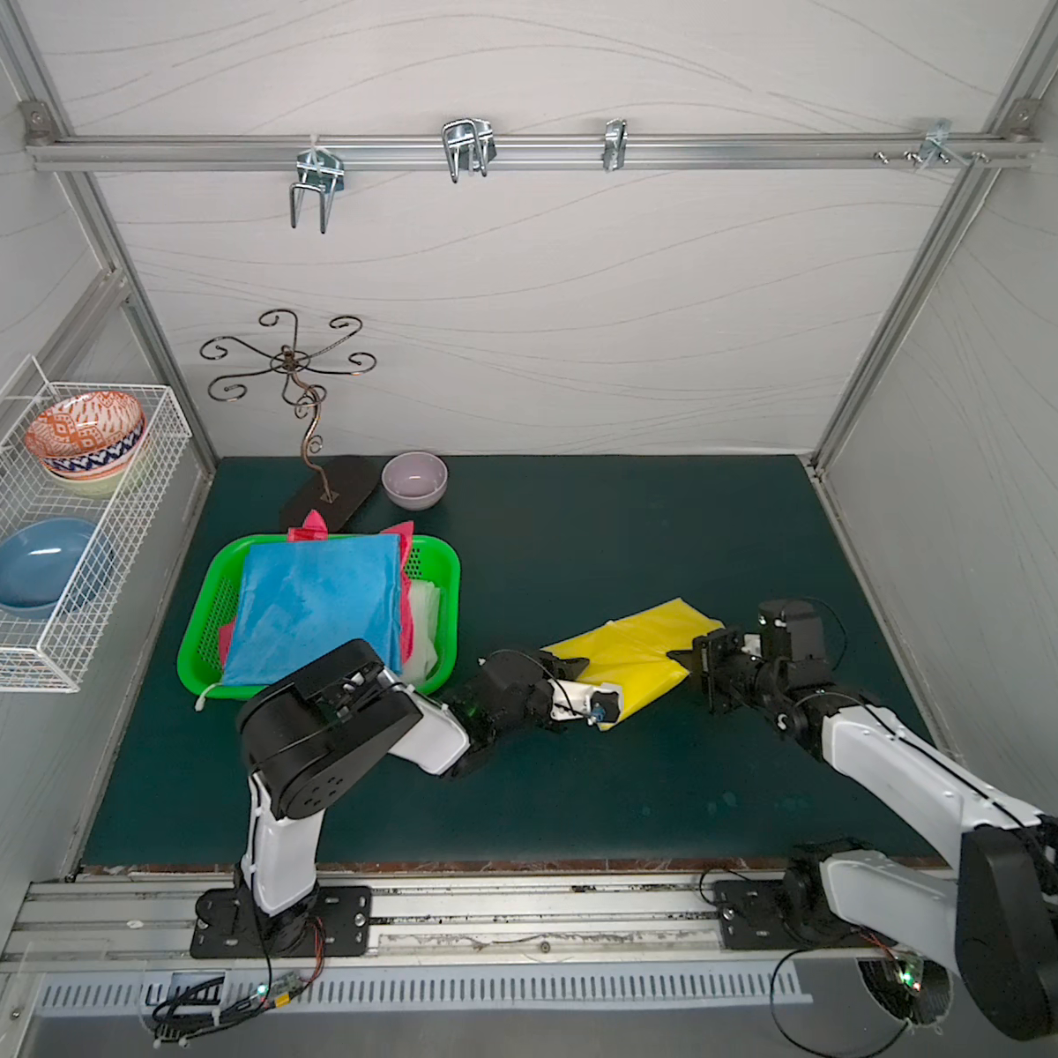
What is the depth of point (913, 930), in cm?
53.8
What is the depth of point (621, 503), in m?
1.186
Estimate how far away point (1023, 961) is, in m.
0.418
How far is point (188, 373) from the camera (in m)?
1.104
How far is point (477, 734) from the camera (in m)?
0.746
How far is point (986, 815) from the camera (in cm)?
46.4
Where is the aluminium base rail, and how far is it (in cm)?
(552, 924), 76.2 cm
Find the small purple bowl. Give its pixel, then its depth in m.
(415, 482), 1.161 m
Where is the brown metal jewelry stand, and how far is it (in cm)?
(306, 397), 98.5 cm
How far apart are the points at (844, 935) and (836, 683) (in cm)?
31.9
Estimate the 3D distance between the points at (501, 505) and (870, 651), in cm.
63.7
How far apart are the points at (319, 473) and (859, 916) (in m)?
0.931
